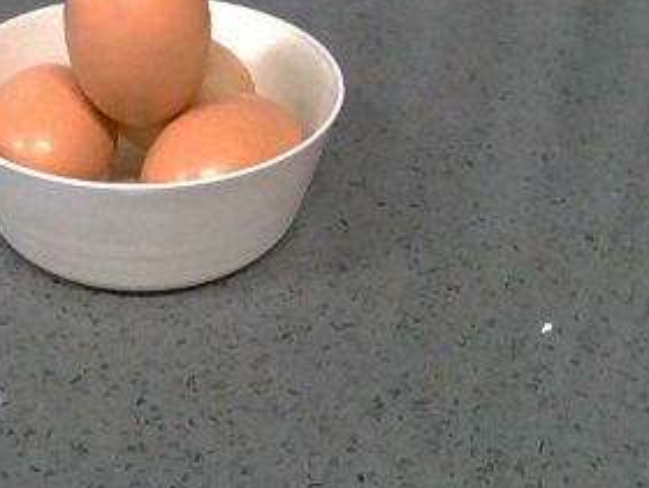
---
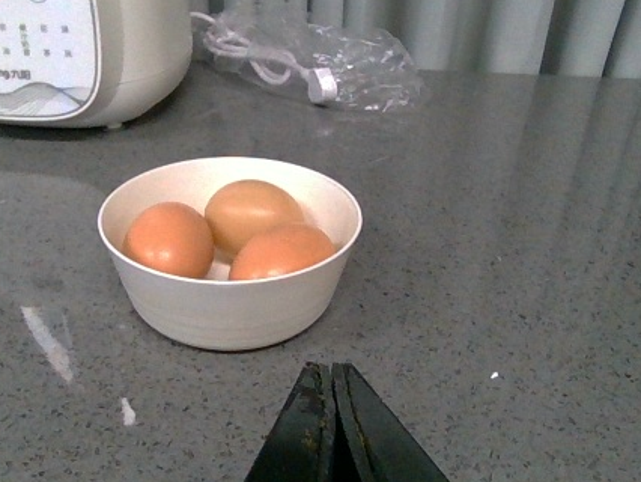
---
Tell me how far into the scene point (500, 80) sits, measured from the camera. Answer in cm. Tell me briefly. The z-distance from the camera to point (500, 80) is 67.8 cm.
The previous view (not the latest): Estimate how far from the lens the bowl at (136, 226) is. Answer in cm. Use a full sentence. The camera sees the bowl at (136, 226) at a depth of 23.6 cm.
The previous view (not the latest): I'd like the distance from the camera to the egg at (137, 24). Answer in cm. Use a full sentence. Looking through the camera, the egg at (137, 24) is about 24.3 cm away.
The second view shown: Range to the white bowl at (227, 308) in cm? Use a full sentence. From the look of it, the white bowl at (227, 308) is 23.3 cm from the camera.
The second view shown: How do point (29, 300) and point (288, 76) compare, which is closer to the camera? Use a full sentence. Between point (288, 76) and point (29, 300), the nearer to the camera turns out to be point (29, 300).
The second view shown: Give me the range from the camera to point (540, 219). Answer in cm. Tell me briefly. The camera sees point (540, 219) at a depth of 39.1 cm.
